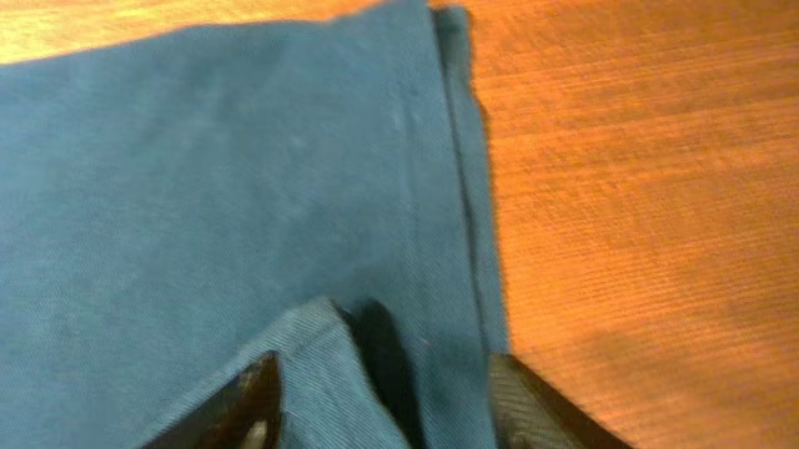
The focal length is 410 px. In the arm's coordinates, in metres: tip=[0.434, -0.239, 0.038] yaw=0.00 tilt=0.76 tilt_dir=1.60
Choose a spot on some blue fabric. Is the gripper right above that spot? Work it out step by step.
Blue fabric: at (245, 173)
Spot straight below the gripper: (399, 368)
Error right in the picture ≈ -0.063 m
Error up in the picture ≈ 0.074 m
Picture right, in the arm's axes = (cos(yaw), sin(yaw)) = (cos(0.00), sin(0.00)) = (1.000, 0.000)
Picture up, in the arm's axes = (-sin(yaw), cos(yaw)) = (0.000, 1.000)
Move = error right · picture right + error up · picture up = -0.063 · (1.000, 0.000) + 0.074 · (0.000, 1.000) = (-0.063, 0.074) m
Target = tip + move = (0.434, -0.239) + (-0.063, 0.074) = (0.371, -0.165) m
Distance to move = √((-0.063)² + 0.074²) = 0.097 m
Lined up (within 0.02 m)? 0.097 ≥ 0.02, so no
